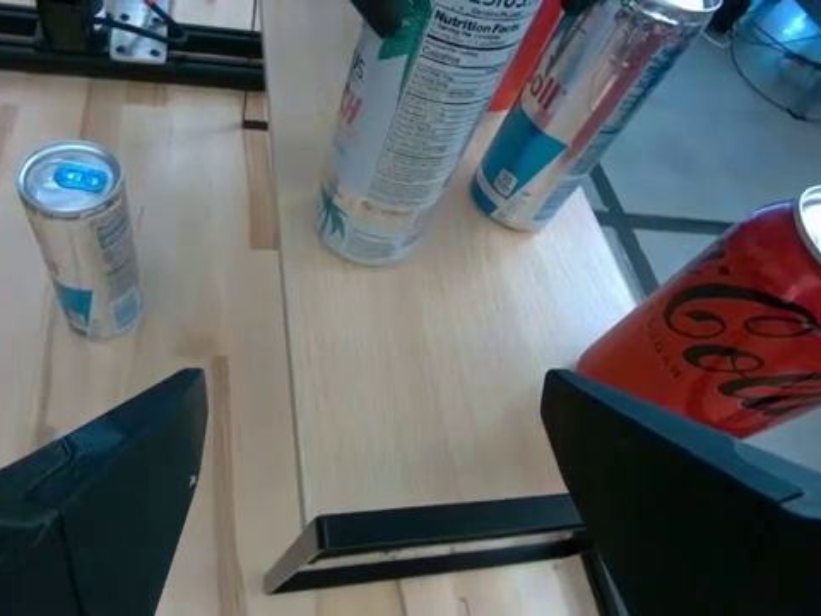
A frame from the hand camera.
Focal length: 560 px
How far to go forward till I'm level with the tall white can at x=426, y=74?

About 11.3cm along the axis.

Tell me the horizontal and vertical moves to align the end effector with the tall white can at x=426, y=74.

2.0cm right and 6.2cm up in the gripper's frame.

my fingertips and the red can at x=753, y=341, less than 30cm apart?

yes

